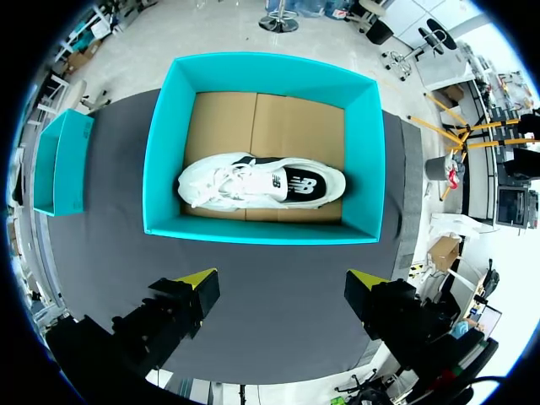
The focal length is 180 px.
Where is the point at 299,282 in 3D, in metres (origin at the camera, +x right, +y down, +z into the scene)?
(0.039, 0.177, 0.394)

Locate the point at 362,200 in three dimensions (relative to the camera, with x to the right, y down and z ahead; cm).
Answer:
(14.8, -1.4, 30.9)

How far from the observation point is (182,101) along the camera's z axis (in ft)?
0.848

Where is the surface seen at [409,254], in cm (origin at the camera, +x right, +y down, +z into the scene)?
(40.6, 15.0, 45.1)

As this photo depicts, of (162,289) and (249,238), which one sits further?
(249,238)

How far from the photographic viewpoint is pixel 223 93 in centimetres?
31.9

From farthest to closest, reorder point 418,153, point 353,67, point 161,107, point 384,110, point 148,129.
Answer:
1. point 353,67
2. point 418,153
3. point 384,110
4. point 148,129
5. point 161,107

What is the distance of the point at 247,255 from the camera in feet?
1.208

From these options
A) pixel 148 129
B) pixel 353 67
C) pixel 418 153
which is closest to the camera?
pixel 148 129

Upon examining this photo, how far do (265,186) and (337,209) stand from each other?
0.191 m

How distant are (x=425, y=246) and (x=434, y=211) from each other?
1.291 feet

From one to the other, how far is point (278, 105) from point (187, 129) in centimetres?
20.4

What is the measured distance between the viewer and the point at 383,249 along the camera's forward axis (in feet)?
1.397

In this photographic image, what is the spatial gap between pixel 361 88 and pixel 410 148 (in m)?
0.283

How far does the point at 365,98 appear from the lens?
27.3cm

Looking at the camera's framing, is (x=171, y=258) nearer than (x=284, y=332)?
Yes

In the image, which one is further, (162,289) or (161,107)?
(161,107)

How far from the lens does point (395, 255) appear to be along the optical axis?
43.7cm

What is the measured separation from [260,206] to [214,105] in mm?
254

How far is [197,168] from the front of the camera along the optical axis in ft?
0.917

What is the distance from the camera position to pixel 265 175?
266mm

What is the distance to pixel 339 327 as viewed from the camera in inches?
17.05

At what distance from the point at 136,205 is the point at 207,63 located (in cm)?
34.5
